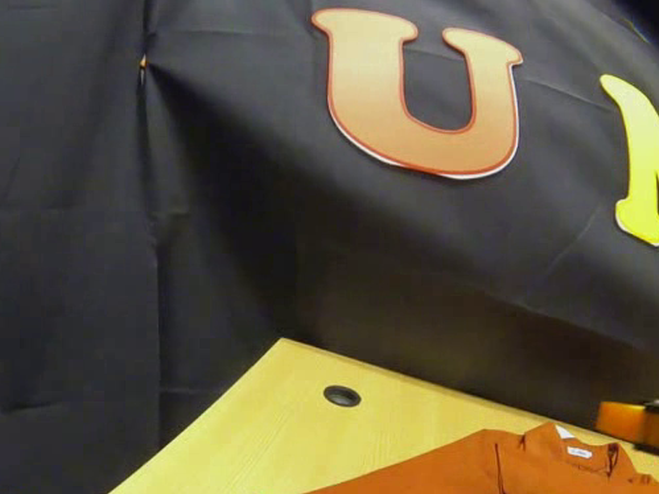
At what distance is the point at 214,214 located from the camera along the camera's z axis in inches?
24.80

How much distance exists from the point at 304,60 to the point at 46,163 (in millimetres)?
400

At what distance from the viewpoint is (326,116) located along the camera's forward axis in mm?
568

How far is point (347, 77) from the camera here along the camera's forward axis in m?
0.563

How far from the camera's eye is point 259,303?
66.7 cm

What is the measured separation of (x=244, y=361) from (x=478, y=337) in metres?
0.387

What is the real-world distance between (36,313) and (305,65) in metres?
0.560

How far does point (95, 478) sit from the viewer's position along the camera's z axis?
53.2 cm

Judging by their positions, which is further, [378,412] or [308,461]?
[378,412]

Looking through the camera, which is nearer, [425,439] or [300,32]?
[425,439]

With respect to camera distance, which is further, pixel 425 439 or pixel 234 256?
pixel 234 256

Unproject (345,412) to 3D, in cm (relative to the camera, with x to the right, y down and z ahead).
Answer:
(3.0, 21.8, 47.7)

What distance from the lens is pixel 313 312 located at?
64.7cm

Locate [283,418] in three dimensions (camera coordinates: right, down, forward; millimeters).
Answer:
(-42, 213, 436)

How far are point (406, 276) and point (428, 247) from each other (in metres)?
0.056

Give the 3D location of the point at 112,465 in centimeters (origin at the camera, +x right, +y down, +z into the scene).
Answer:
(-34.6, 42.4, 55.7)

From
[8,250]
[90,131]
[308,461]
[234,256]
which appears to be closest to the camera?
[308,461]

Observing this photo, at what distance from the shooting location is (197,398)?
2.211ft

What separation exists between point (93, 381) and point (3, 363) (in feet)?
0.483

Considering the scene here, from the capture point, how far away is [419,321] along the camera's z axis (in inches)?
23.42

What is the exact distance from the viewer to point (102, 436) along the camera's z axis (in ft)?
1.780

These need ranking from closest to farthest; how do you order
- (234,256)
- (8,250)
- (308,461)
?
(308,461)
(8,250)
(234,256)

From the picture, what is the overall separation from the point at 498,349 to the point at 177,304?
49.9 cm
